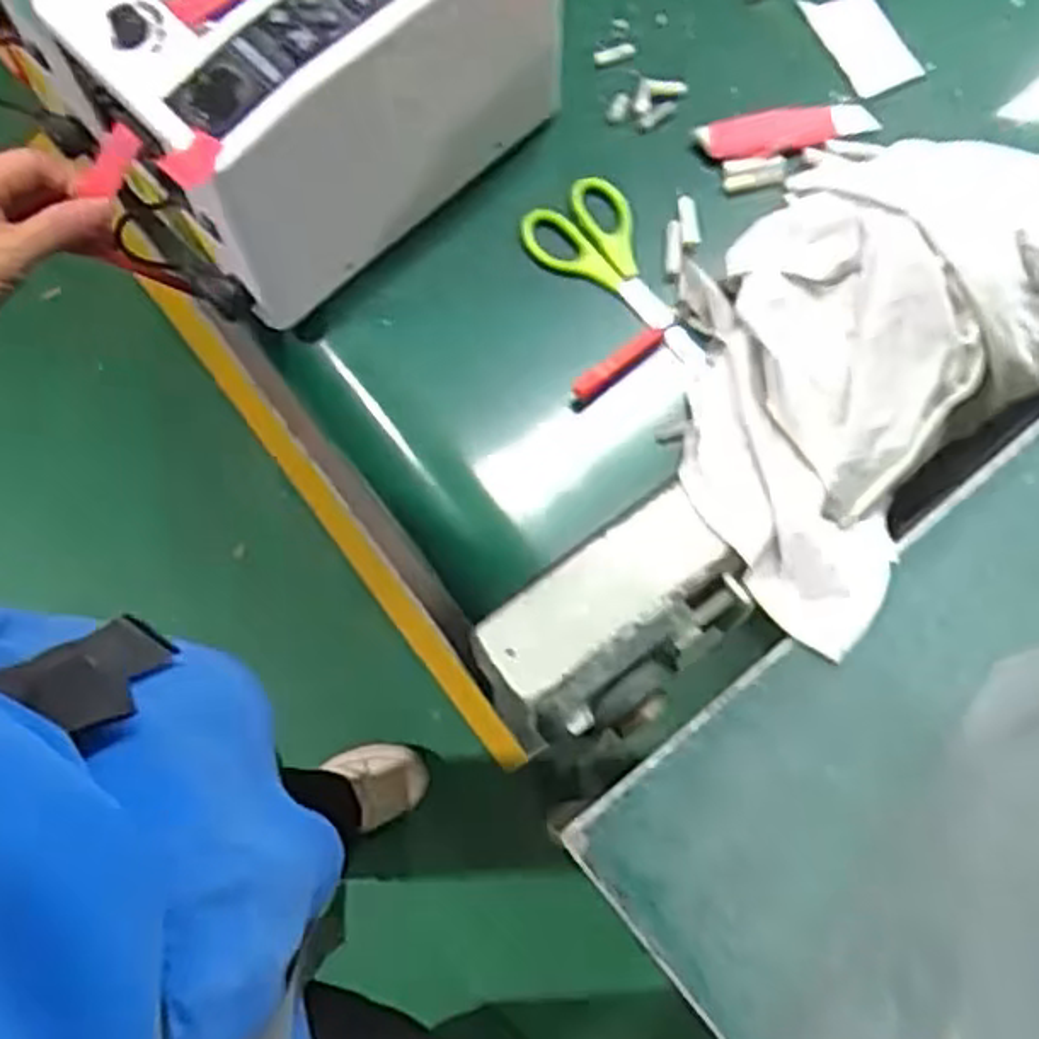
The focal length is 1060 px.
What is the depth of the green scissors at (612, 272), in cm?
57.2
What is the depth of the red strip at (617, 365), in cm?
55.4
